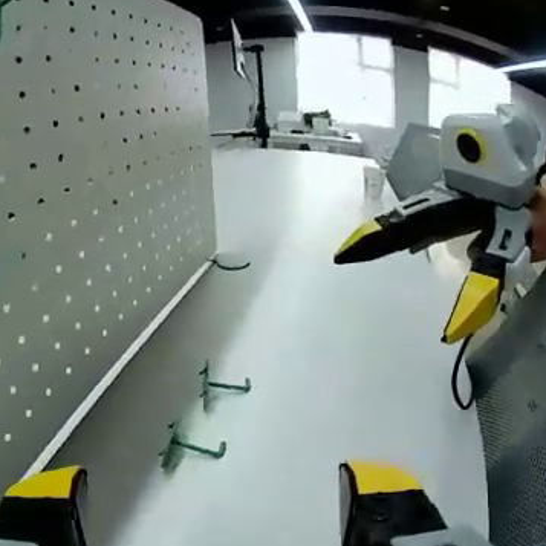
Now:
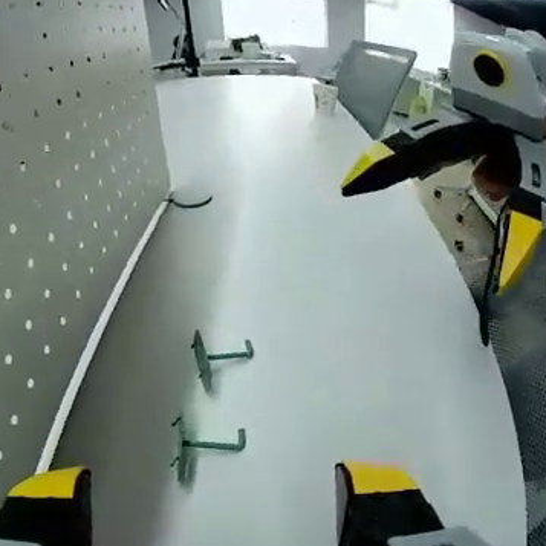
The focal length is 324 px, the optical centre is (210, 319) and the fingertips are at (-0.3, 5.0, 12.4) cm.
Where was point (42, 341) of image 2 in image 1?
[65, 363]
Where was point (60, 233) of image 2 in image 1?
[97, 280]
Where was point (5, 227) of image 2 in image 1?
[51, 267]
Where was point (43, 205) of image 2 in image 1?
[85, 256]
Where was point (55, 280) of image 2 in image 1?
[87, 317]
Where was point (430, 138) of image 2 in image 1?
[419, 215]
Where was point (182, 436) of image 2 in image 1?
[174, 436]
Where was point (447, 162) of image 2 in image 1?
[437, 238]
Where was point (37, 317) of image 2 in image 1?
[66, 342]
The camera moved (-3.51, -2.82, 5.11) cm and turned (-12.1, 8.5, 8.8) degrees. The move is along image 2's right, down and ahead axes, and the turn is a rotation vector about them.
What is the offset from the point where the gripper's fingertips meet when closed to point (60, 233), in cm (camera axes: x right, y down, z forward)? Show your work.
Same point in image 1: (97, 280)
Lens distortion: too large to triangulate
Depth by eye ≈ 19.5 cm
Right of the camera ≈ -10.0 cm
Down from the camera ≈ -5.7 cm
Offset = (right, down, depth) − fingertips = (-10.0, -5.7, 19.5) − (-0.3, 5.0, 12.4) = (-9.7, -10.7, 7.1) cm
Is that point where the fingertips would close? no
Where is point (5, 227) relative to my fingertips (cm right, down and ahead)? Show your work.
Same point in image 1: (51, 267)
Lens distortion: too large to triangulate
Depth by eye ≈ 14.3 cm
Right of the camera ≈ -10.9 cm
Down from the camera ≈ -4.9 cm
Offset = (right, down, depth) − fingertips = (-10.9, -4.9, 14.3) − (-0.3, 5.0, 12.4) = (-10.6, -9.9, 1.9) cm
Is that point where the fingertips would close? no
